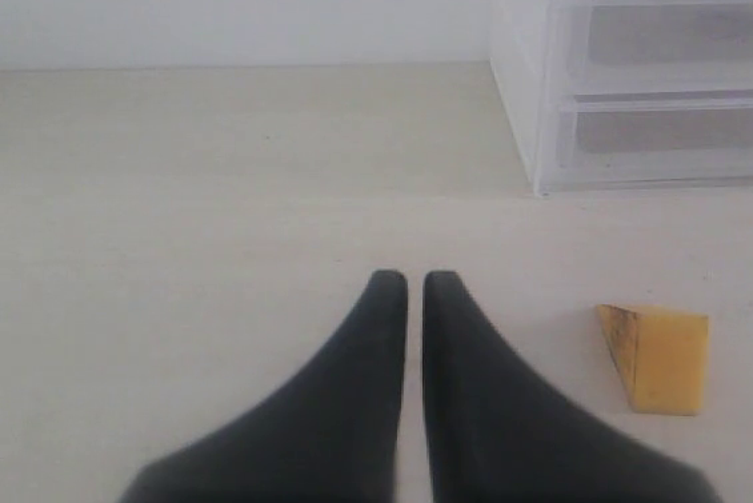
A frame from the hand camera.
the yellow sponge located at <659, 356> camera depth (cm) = 31.8
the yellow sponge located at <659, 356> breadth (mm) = 48
